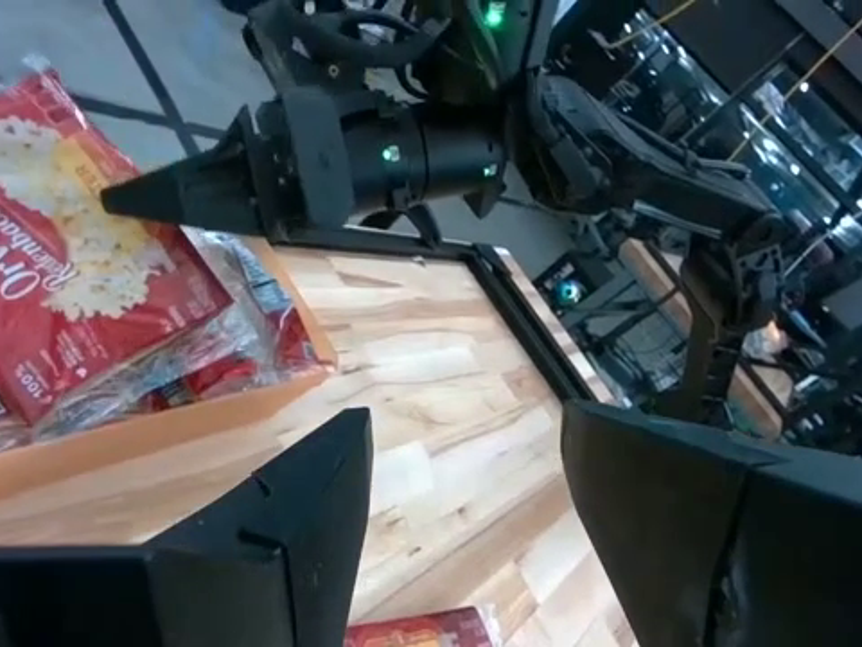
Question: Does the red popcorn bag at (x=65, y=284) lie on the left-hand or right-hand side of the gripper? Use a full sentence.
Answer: To grasp the red popcorn bag at (x=65, y=284), the jaws have to slide left.

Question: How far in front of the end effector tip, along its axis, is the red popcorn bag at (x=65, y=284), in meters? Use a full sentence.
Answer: The along-axis distance from the fingertips to the red popcorn bag at (x=65, y=284) works out to 0.175 meters.

